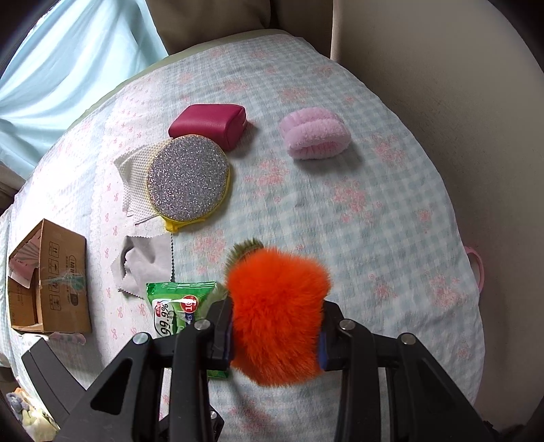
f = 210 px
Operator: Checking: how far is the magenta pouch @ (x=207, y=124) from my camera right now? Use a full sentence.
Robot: The photo places the magenta pouch @ (x=207, y=124) at a depth of 9.0 inches.
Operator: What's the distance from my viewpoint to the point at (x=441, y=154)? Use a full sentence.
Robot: The point at (x=441, y=154) appears at a camera distance of 12.4 inches.
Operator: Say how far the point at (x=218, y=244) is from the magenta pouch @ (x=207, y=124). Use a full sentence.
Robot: The estimated distance from the magenta pouch @ (x=207, y=124) to the point at (x=218, y=244) is 6.0 inches.
